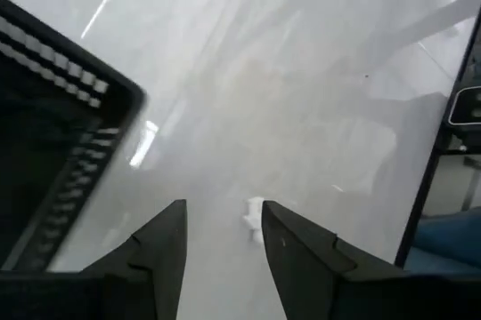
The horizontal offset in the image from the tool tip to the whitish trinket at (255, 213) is 3 cm to the right.
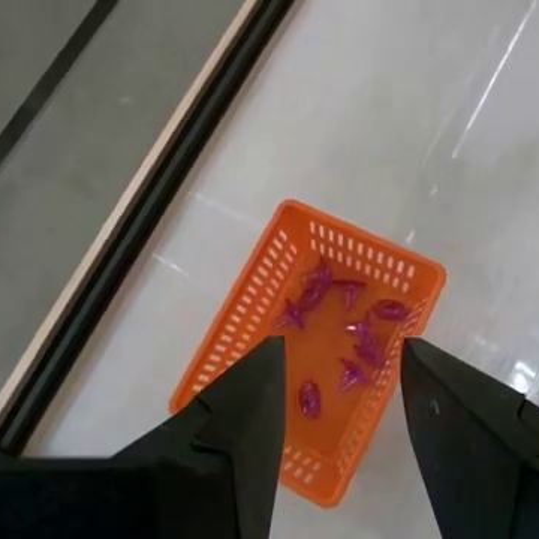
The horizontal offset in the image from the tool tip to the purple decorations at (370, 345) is 4 cm to the right.
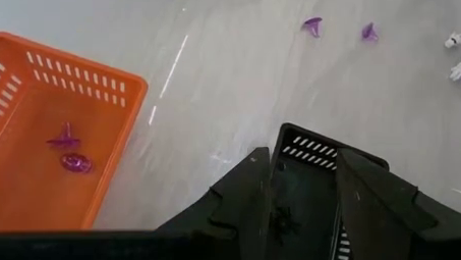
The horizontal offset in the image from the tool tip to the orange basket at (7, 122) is 23 cm to the left.
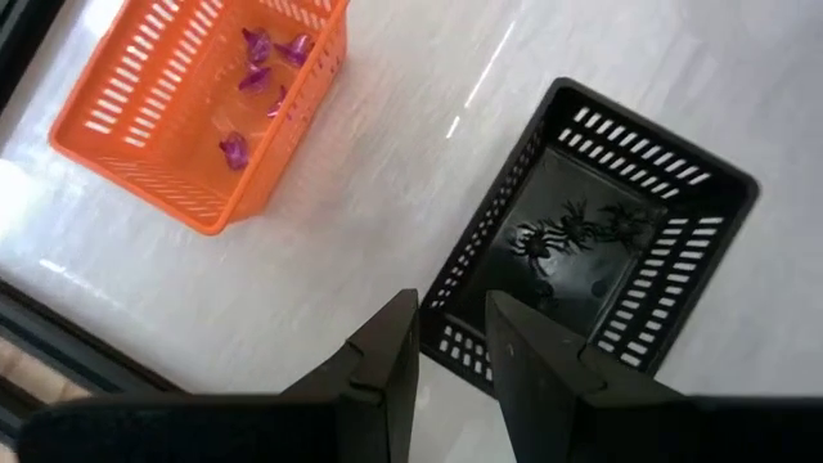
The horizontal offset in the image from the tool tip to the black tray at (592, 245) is 10 cm to the right.
